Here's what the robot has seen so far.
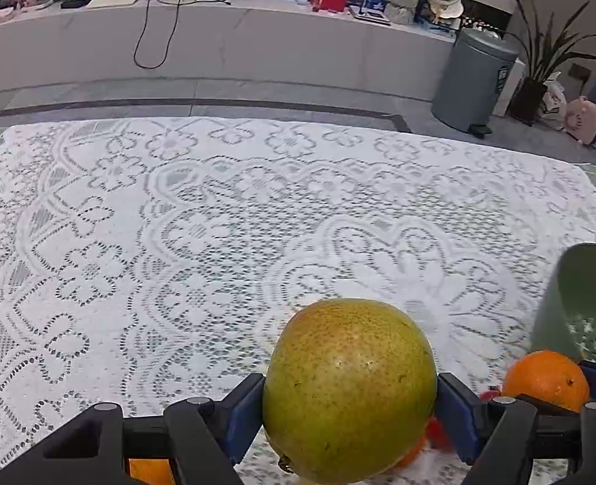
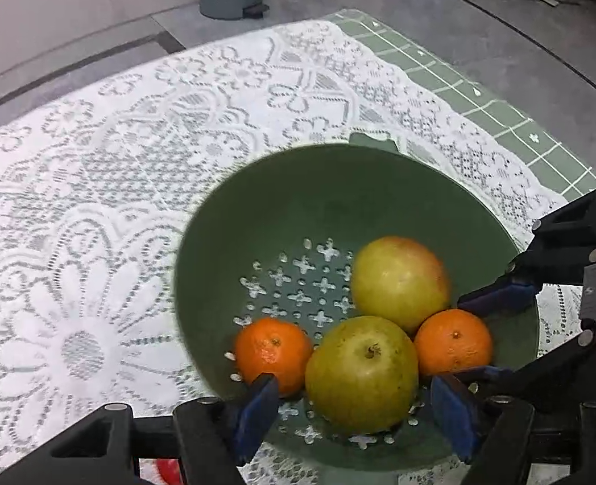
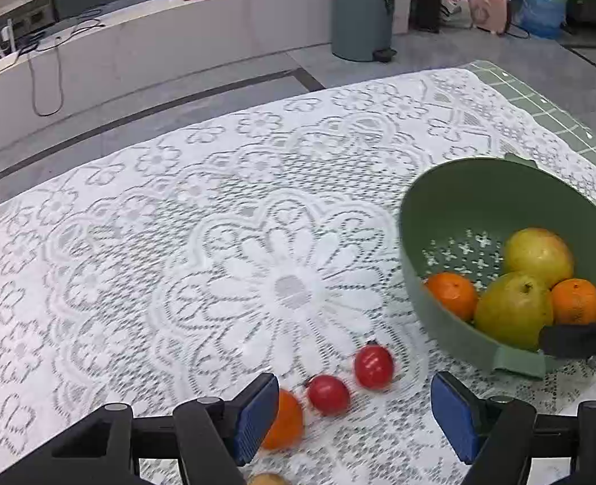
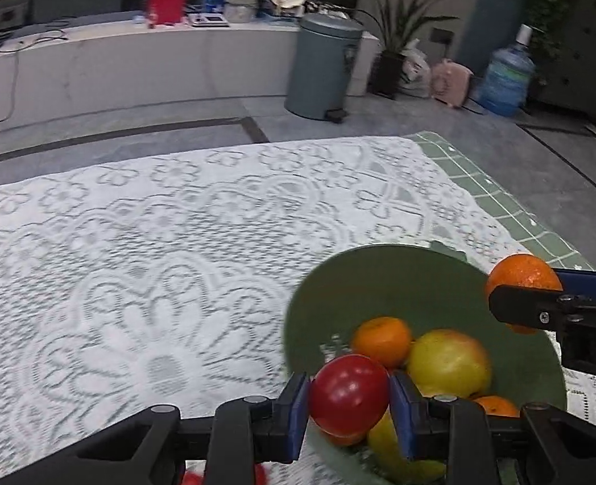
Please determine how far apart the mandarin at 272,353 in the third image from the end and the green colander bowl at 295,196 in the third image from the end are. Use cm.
About 10.8 cm.

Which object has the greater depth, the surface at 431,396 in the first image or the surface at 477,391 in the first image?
It would be the surface at 477,391 in the first image.

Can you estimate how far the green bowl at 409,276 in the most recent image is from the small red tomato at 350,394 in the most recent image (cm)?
~20.6 cm

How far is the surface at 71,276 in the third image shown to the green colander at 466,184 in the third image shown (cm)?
39.7 cm

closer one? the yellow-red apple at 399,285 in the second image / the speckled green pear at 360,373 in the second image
The speckled green pear.

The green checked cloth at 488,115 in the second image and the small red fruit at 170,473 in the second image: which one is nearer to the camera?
Looks like the small red fruit.

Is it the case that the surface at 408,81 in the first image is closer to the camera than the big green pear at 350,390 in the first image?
no

